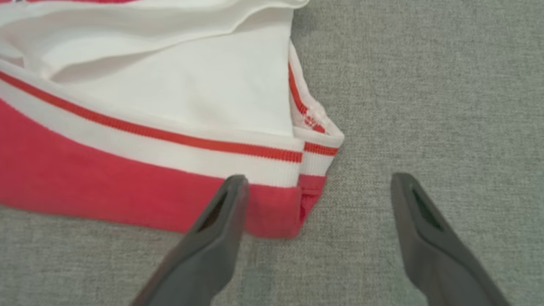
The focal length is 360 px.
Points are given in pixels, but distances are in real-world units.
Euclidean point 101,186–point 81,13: 0.066 m.
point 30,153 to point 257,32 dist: 0.098 m.
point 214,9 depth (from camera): 0.147 m.
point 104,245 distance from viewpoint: 0.136 m.
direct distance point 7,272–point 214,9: 0.127 m.
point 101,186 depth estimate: 0.132 m.
